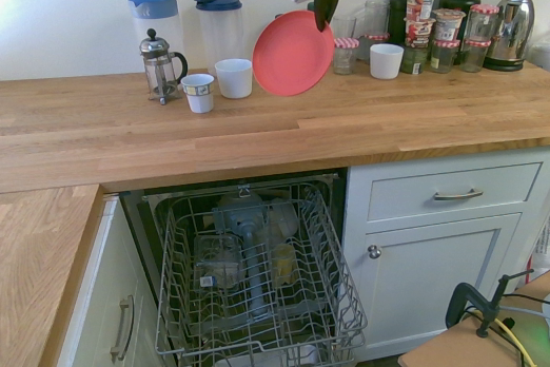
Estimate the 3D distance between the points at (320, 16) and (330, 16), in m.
0.025
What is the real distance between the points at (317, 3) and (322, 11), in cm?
1.8
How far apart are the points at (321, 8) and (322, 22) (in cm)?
3.7
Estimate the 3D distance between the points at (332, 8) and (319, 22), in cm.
3.8
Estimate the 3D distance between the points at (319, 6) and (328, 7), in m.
0.019
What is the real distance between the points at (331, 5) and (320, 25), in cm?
4.7
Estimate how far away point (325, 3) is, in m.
0.838
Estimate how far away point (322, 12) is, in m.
0.854
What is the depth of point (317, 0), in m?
0.841
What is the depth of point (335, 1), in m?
0.851
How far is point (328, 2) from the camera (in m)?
0.841
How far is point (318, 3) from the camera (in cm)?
84.4
